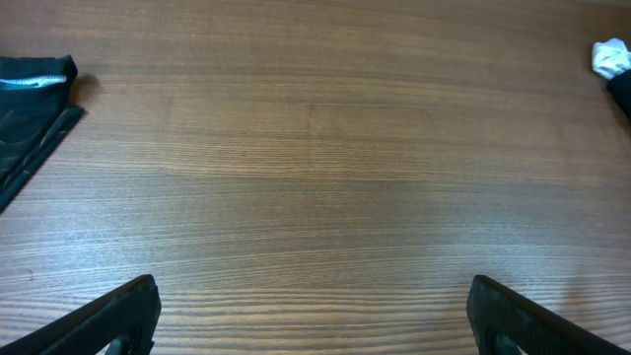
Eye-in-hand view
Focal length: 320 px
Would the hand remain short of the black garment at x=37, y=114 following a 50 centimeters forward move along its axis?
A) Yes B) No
B) No
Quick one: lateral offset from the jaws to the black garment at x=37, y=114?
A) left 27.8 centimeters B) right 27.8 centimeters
A) left 27.8 centimeters
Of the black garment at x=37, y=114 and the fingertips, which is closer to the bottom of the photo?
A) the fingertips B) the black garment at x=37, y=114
A) the fingertips
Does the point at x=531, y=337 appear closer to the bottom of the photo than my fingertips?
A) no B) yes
B) yes
